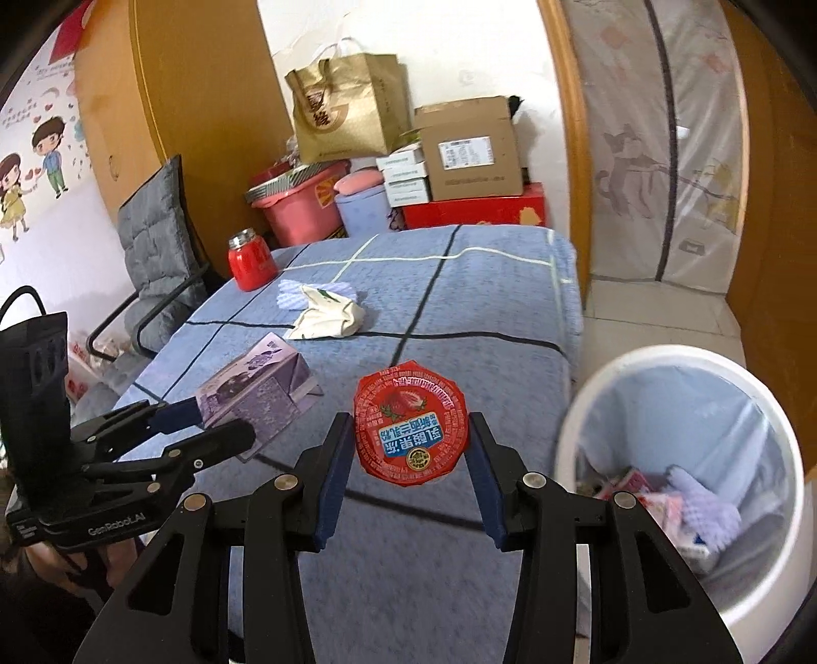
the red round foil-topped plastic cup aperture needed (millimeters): 42
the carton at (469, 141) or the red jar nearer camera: red jar
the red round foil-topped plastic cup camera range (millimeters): 117
